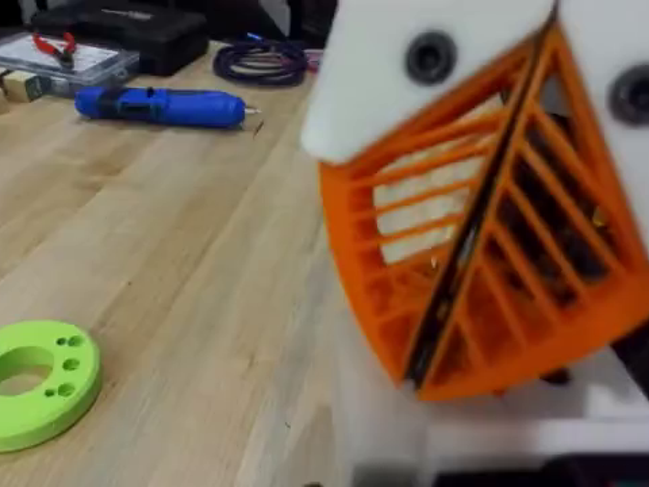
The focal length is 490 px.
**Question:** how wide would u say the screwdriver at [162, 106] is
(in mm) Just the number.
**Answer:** 43

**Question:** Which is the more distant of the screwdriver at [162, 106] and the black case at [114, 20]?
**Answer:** black case

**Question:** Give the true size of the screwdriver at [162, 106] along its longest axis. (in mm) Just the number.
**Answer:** 206

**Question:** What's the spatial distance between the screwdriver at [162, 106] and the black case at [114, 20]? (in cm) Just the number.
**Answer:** 27.1

